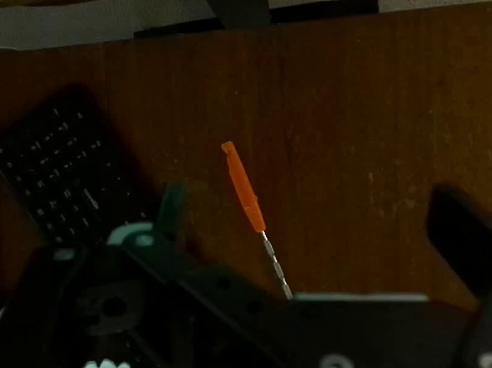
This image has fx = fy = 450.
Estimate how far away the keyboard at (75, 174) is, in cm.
51.7
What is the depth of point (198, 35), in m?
0.491
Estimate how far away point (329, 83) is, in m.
0.473
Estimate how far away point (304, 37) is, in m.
0.473
